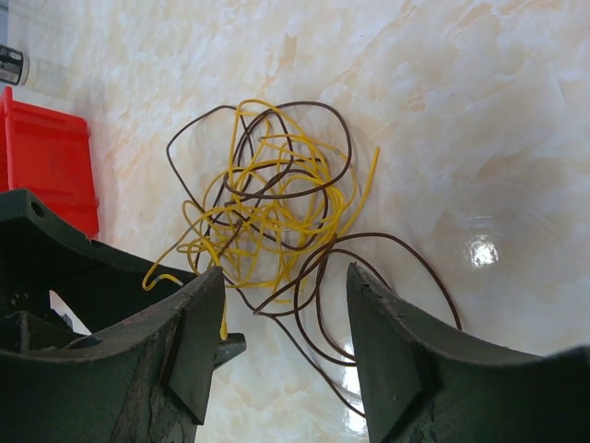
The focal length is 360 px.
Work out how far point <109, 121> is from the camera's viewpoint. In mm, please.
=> 387
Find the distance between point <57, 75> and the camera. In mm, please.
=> 499
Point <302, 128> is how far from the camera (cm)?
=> 21.9
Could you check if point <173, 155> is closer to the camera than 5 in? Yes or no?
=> no
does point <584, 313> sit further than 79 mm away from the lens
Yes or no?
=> yes
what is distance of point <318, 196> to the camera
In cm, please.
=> 20.8
